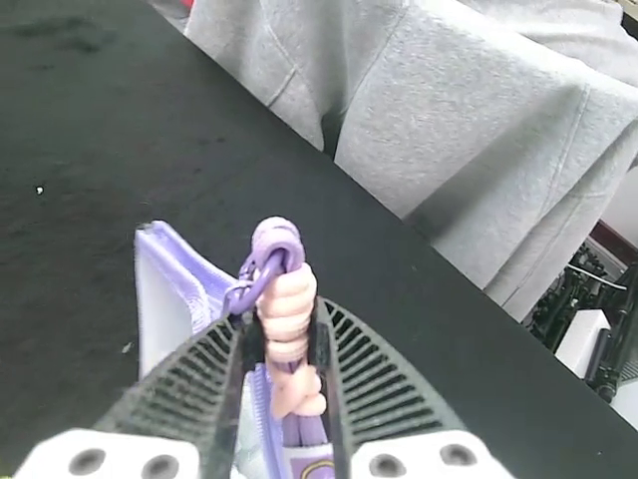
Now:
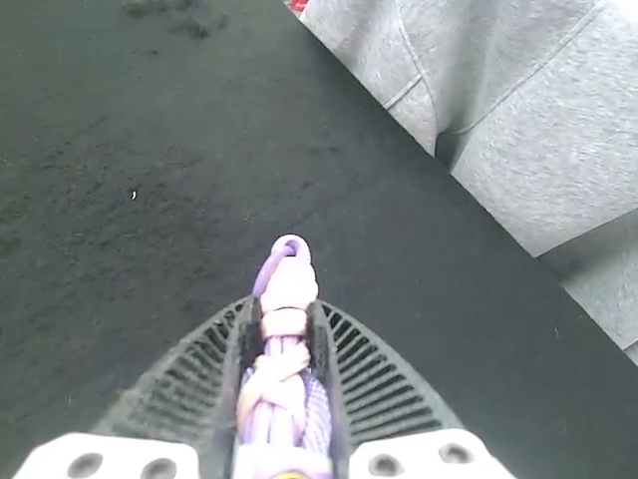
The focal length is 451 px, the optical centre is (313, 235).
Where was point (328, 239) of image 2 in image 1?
[223, 213]
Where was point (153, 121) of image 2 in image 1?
[50, 126]
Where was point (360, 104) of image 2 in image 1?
[243, 100]
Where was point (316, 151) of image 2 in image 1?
[207, 141]
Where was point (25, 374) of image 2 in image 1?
out of view
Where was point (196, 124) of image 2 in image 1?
[93, 125]
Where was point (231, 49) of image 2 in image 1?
[121, 60]
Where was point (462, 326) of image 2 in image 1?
[344, 272]
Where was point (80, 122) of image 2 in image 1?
out of view
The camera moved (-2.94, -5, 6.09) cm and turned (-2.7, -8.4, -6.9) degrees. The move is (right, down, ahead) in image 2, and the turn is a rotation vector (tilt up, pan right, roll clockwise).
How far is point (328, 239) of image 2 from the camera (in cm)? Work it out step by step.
In image 1: (223, 213)
Lens distortion: small
Corrected for the turn = (223, 213) rotated by (2.7, 8.4, 6.9) degrees = (294, 186)
Parallax in y = 186 − 239 = -53 px
Pixels from centre = 186 − 235 = -49 px
Depth = (focal length × move down − pixels from centre × move ahead) / parallax = (451 × (-5) − (-49) × 6.09) / (-53) = (-2255 − (-298.41)) / (-53) = -1956.59 / (-53) = 36.9 cm
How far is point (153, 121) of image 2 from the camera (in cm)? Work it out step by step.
In image 1: (50, 126)
Lens distortion: small
Corrected for the turn = (50, 126) rotated by (2.7, 8.4, 6.9) degrees = (144, 86)
Parallax in y = 86 − 121 = -35 px
Pixels from centre = 86 − 235 = -149 px
Depth = (focal length × move down − pixels from centre × move ahead) / parallax = (451 × (-5) − (-149) × 6.09) / (-35) = (-2255 − (-907.41)) / (-35) = -1347.59 / (-35) = 38.5 cm
